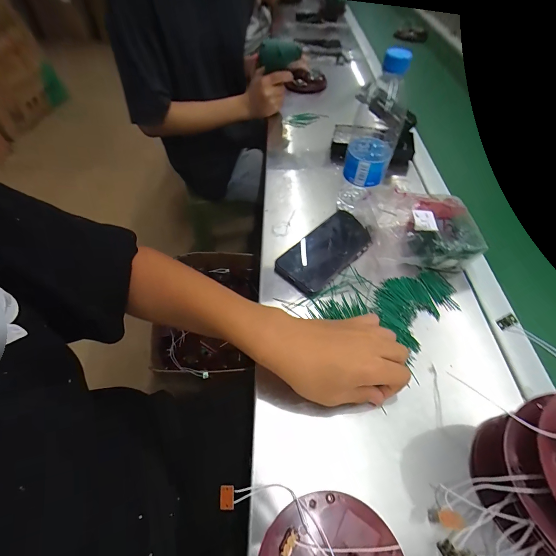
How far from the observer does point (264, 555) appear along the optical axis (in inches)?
9.72

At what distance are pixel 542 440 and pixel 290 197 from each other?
425 millimetres

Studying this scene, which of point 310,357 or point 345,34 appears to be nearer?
point 310,357

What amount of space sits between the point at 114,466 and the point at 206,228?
1180mm

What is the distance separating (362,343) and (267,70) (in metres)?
0.62

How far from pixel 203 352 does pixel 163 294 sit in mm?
461

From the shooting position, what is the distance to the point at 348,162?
41.8 cm

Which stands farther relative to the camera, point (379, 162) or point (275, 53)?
point (275, 53)

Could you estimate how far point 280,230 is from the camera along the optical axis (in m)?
0.47

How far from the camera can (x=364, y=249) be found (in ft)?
1.43

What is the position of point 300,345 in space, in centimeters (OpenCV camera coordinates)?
(2.1, 6.4, 27.5)

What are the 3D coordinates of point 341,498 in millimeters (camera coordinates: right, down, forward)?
(58, 199, 266)

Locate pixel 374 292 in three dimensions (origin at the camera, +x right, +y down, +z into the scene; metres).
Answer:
(0.133, 0.019, 0.397)

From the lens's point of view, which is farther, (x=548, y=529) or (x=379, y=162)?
(x=379, y=162)

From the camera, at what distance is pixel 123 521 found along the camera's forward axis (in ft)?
0.94

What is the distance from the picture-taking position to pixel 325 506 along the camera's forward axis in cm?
26.4

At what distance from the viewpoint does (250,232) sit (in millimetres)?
1496

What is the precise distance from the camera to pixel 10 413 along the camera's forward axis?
175mm

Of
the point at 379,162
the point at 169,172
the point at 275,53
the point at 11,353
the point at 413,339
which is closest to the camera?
the point at 11,353

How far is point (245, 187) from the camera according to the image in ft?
2.73

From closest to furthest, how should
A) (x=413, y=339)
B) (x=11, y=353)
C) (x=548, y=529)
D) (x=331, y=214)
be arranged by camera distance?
(x=11, y=353) → (x=548, y=529) → (x=413, y=339) → (x=331, y=214)

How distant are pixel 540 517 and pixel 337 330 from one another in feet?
0.65

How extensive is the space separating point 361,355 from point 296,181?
1.153 ft
